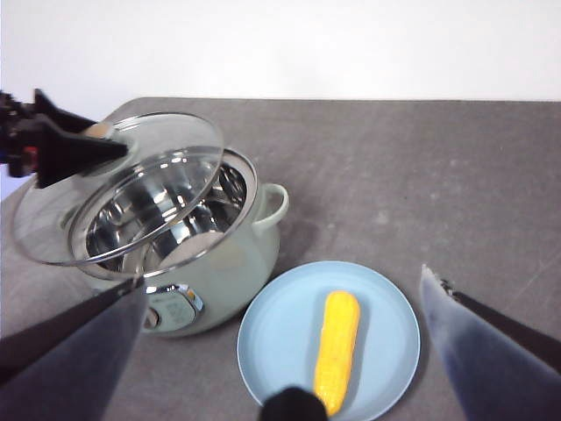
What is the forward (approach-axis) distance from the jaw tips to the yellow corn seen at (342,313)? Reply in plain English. The yellow corn: 24.4 centimeters.
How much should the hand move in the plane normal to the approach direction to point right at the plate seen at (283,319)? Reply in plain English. Move 0.4 centimeters left and 22.6 centimeters down.
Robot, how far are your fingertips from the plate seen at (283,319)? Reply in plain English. That's about 36.2 centimeters.
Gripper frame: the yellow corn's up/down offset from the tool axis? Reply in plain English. 18.9 centimeters down in the tool frame.
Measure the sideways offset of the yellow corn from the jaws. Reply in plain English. About 6.0 centimeters right, I think.
